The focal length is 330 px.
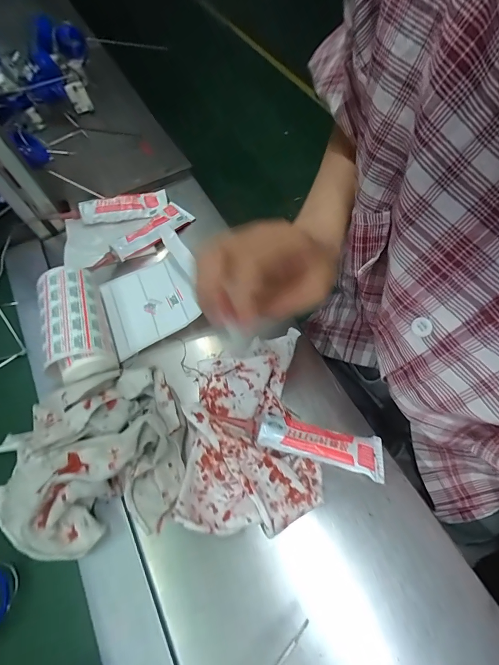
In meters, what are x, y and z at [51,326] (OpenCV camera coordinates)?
(-0.182, -0.005, 0.299)

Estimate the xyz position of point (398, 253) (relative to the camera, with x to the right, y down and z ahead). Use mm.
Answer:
(90, -48, 197)

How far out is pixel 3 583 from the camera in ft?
0.867

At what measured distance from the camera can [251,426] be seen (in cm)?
27.6

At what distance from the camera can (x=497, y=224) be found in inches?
6.73

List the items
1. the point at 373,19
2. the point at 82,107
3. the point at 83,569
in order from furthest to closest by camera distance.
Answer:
the point at 82,107
the point at 83,569
the point at 373,19

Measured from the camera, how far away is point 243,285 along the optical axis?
0.659ft

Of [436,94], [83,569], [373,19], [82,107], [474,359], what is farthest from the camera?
[82,107]

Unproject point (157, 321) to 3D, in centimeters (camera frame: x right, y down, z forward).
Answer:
(-9.8, -1.1, 34.4)

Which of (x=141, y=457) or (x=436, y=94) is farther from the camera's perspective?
(x=141, y=457)

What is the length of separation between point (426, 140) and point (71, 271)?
0.323m

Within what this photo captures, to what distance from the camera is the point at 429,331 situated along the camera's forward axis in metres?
0.204

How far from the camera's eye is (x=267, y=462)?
0.871 feet

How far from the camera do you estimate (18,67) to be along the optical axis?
533 millimetres

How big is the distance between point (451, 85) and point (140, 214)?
35.9 centimetres

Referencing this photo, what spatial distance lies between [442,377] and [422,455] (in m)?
0.165

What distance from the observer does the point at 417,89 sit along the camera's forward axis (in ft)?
0.592

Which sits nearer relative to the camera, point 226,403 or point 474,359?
point 474,359

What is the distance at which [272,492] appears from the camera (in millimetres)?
251

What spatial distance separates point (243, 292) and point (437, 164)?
123 mm

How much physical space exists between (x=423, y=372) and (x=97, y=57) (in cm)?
73.1

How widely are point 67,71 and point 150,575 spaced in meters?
0.750
